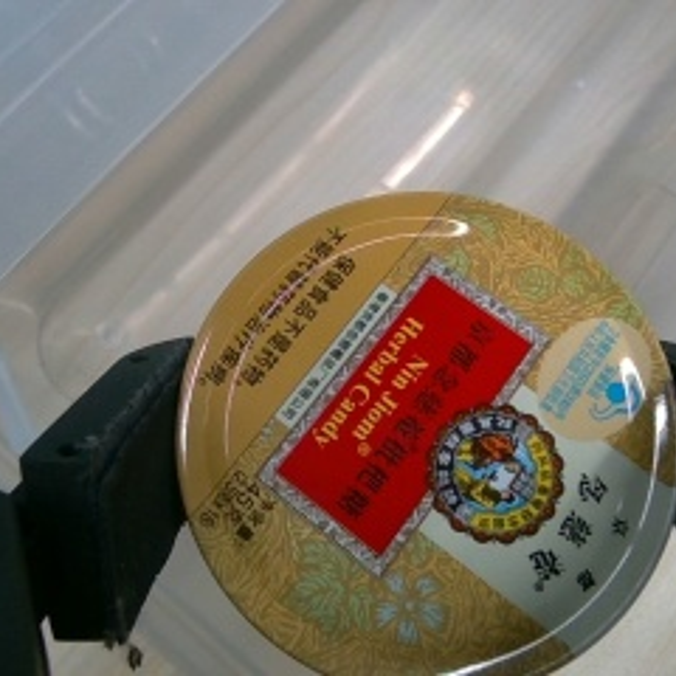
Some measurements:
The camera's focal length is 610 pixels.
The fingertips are 11 centimetres off the table.
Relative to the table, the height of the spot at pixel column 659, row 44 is 0 centimetres.
